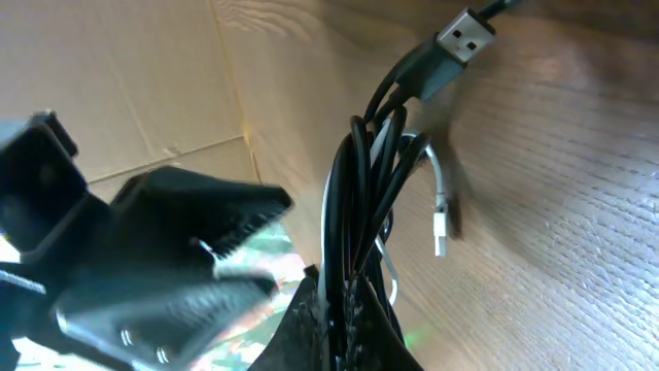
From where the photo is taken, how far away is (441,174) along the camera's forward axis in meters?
0.17

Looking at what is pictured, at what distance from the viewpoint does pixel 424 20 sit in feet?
0.48

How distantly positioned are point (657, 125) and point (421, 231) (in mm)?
137

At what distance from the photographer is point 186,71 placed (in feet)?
2.31

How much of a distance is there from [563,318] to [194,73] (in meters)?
0.75

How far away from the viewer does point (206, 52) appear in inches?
27.62

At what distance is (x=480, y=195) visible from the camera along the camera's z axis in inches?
5.98

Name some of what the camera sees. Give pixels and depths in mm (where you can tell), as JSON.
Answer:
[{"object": "small white plug", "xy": [441, 232], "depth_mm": 181}, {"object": "USB plug", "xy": [464, 36], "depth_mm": 91}, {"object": "strands", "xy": [361, 176]}]

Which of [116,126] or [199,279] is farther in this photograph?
[116,126]

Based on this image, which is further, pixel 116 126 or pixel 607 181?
pixel 116 126

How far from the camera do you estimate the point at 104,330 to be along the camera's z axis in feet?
0.40

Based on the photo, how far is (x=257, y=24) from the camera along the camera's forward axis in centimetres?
40.9

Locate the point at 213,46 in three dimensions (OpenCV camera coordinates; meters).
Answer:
(-0.238, -0.289, 0.701)

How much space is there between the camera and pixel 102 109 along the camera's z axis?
675 millimetres

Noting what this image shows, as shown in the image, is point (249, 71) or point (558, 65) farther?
point (249, 71)

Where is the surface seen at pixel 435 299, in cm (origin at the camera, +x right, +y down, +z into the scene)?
(7.3, 7.8, 22.4)

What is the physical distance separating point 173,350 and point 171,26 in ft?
2.29

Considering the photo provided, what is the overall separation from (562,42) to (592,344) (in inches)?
4.28
